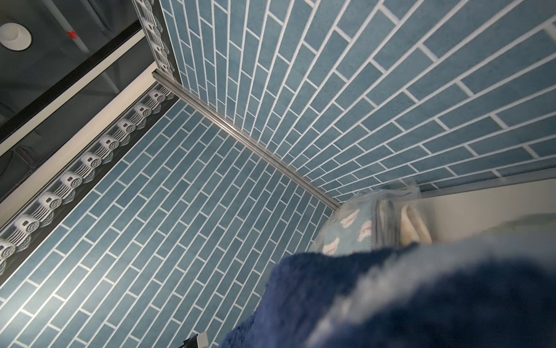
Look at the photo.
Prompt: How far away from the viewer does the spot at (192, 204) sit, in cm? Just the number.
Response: 74.9

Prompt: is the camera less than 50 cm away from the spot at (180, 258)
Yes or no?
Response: No

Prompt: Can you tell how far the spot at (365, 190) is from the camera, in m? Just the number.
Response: 0.721

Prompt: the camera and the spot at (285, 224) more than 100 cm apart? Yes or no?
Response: No

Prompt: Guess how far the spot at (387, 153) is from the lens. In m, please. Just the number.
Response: 0.519

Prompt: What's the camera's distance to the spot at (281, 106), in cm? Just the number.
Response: 58.5

